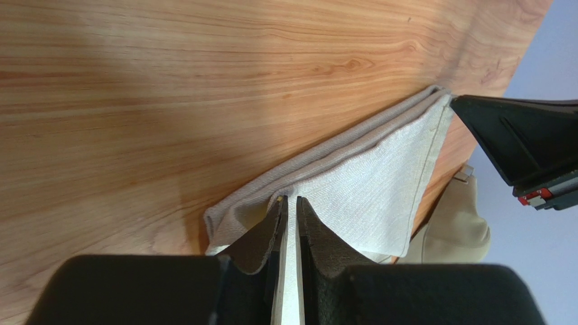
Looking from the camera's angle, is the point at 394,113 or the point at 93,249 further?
the point at 394,113

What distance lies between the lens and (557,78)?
49.3 centimetres

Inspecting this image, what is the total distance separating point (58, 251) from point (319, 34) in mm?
133

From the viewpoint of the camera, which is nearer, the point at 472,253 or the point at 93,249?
the point at 93,249

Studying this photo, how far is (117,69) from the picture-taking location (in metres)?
0.085

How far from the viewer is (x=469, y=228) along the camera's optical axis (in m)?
0.487

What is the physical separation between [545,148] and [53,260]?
294 mm

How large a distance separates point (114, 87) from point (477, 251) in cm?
57.5

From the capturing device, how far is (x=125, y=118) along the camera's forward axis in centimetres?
9.3

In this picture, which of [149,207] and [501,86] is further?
[501,86]

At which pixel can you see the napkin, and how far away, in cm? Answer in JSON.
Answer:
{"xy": [380, 183], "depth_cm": 24.2}

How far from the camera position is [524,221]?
0.574 metres

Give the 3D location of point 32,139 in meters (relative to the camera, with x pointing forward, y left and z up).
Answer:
(0.079, 0.071, 0.007)

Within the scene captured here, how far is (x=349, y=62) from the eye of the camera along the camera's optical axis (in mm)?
161

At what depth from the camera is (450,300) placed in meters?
0.031

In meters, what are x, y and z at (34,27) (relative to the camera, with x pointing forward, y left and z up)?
(0.069, 0.061, 0.033)

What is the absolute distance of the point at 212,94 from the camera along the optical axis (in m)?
0.111

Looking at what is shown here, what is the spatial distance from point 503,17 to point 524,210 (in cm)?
42.1
